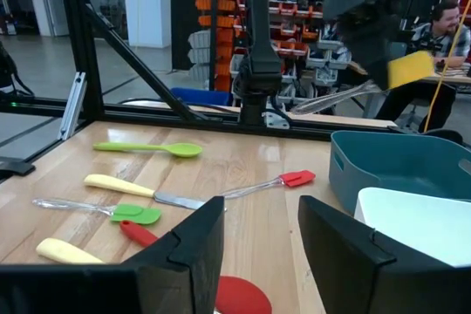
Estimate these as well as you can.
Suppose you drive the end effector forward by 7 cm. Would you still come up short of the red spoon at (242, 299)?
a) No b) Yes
b
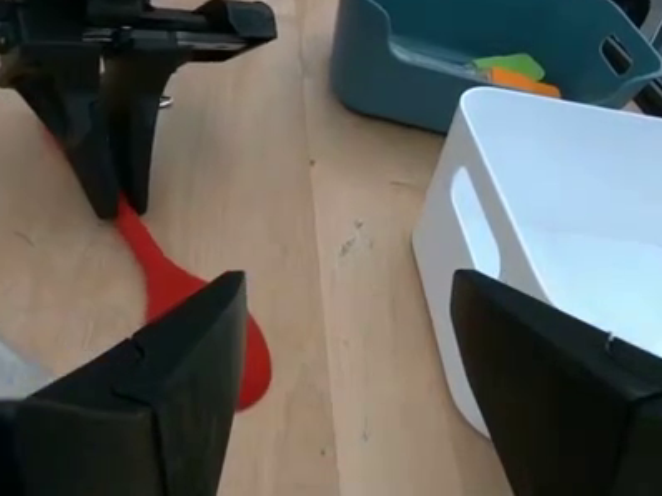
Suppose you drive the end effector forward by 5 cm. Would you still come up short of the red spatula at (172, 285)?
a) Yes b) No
a
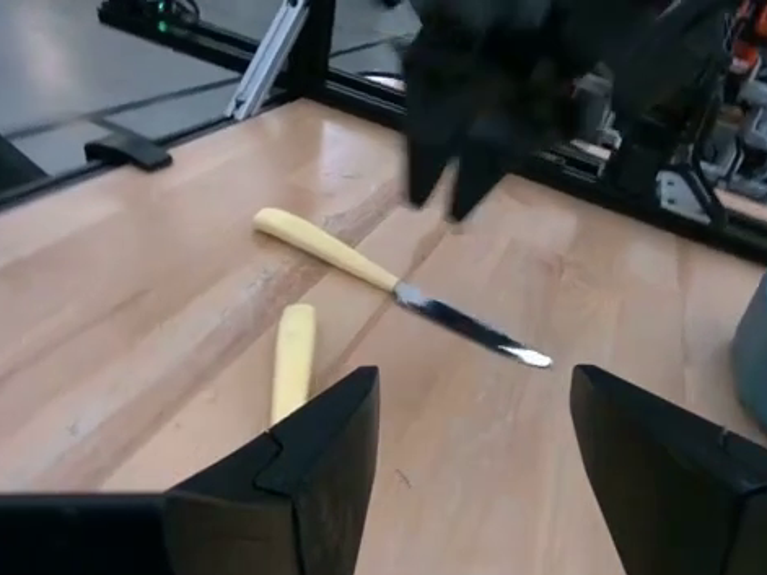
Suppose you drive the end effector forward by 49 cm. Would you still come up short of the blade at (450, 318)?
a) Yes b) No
b
